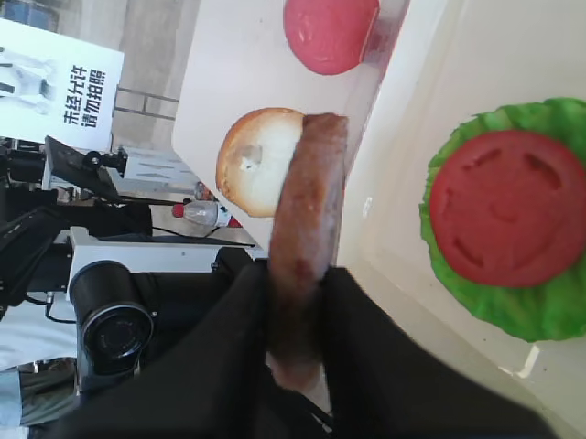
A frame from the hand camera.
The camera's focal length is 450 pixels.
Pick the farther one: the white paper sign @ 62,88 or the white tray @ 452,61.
the white paper sign

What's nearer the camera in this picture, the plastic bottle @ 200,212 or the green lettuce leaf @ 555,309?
the green lettuce leaf

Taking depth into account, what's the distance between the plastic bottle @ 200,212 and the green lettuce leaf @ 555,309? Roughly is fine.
roughly 1069 mm

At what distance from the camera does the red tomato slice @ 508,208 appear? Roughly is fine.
roughly 226 mm

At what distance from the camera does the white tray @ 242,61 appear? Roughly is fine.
roughly 566 mm

